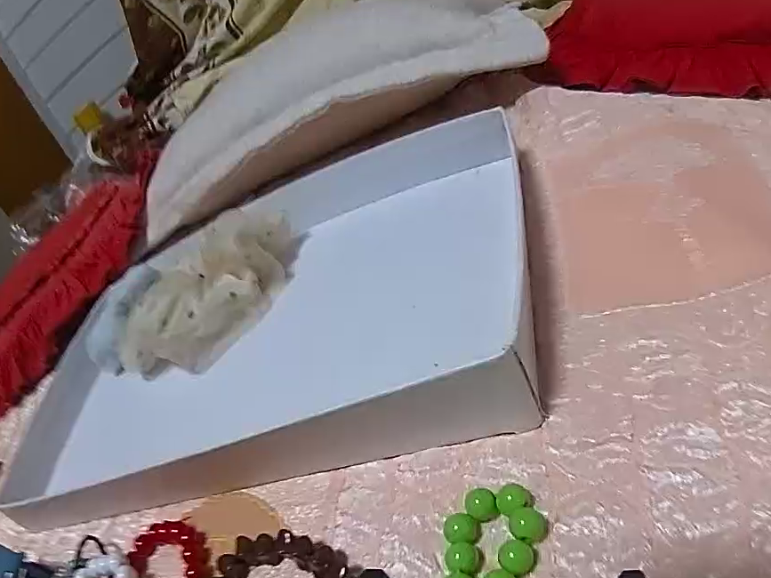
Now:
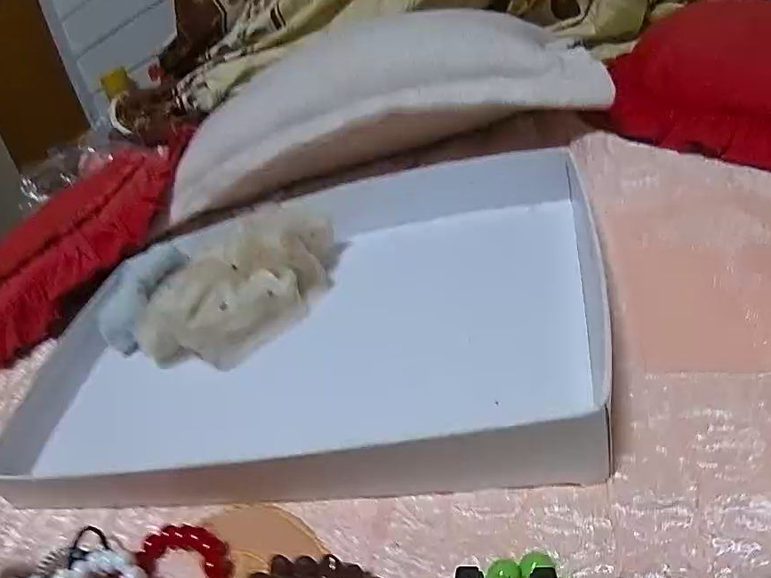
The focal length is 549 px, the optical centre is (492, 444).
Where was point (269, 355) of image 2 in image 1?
[238, 353]
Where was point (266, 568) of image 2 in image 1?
[232, 549]
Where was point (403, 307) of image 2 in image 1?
[354, 287]
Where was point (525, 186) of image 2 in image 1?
[466, 151]
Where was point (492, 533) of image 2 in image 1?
[432, 490]
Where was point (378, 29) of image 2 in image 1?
[318, 25]
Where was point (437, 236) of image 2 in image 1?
[387, 214]
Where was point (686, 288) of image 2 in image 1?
[623, 224]
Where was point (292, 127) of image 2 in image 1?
[246, 134]
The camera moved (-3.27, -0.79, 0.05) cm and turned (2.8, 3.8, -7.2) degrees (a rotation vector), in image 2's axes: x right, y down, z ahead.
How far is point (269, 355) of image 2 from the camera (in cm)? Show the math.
Match in image 1: (238, 353)
Lens distortion: too large to triangulate
Depth ≈ 25.5 cm
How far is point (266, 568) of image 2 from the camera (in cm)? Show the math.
Match in image 1: (232, 549)
Lens distortion: too large to triangulate
Depth ≈ 17.7 cm
